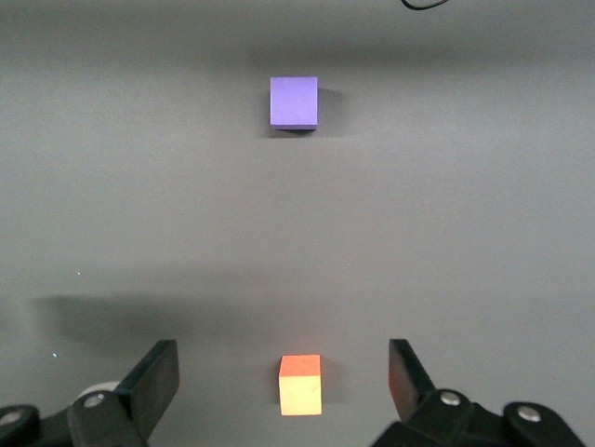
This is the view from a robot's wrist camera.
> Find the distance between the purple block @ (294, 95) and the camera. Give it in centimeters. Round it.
roughly 46 cm
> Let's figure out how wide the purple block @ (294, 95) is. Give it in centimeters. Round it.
roughly 6 cm
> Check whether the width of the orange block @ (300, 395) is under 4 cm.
no
